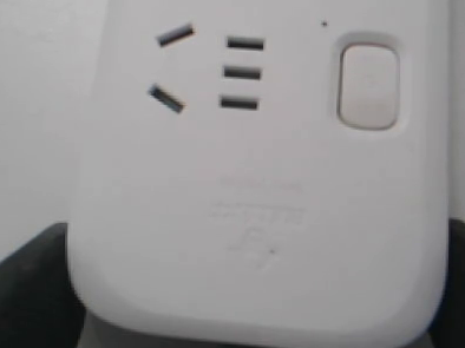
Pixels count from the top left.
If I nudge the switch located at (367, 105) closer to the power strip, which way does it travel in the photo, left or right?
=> left
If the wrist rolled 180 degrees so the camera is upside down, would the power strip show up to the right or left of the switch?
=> right
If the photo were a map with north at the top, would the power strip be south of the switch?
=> yes
